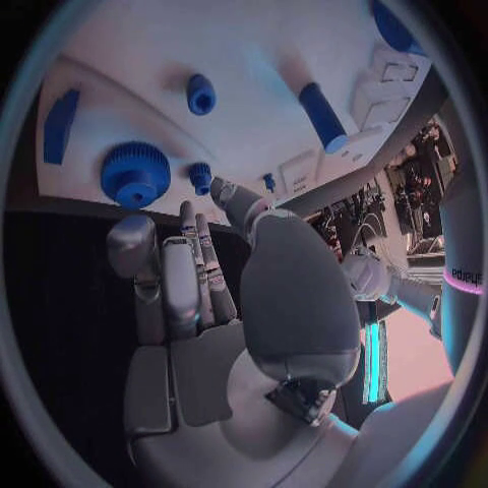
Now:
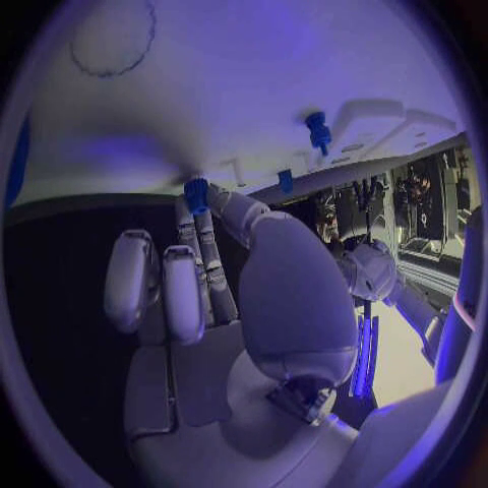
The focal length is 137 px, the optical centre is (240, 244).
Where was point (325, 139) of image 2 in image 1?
[271, 184]
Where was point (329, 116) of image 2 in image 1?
[274, 172]
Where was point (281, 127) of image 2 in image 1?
[251, 183]
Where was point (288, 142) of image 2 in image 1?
[259, 188]
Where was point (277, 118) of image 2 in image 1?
[248, 181]
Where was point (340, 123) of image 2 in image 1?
[281, 173]
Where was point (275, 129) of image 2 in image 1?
[249, 185]
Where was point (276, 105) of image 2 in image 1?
[245, 177]
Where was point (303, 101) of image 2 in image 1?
[256, 172]
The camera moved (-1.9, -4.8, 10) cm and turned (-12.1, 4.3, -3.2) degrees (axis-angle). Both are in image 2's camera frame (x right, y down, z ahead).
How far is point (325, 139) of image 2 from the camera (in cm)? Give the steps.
In image 1: (271, 184)
Lens distortion: too large to triangulate
Depth by eye ≈ 6.8 cm
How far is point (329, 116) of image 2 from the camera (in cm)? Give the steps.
In image 1: (274, 172)
Lens distortion: too large to triangulate
Depth by eye ≈ 6.4 cm
